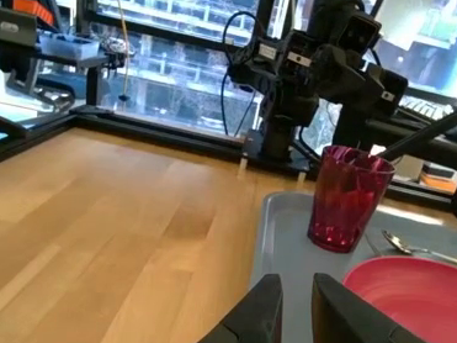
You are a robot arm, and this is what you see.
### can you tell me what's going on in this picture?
a gripper is reaching over a wooden table with a gray tray holding a red tumbler, a red dish and a spoon, with a black robot arm and big windows behind.

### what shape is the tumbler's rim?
round

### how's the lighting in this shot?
bright daylight from the windows

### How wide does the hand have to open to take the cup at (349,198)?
7 cm

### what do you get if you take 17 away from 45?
28

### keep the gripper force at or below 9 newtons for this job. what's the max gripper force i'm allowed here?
the gripper force limit is 9 newtons.

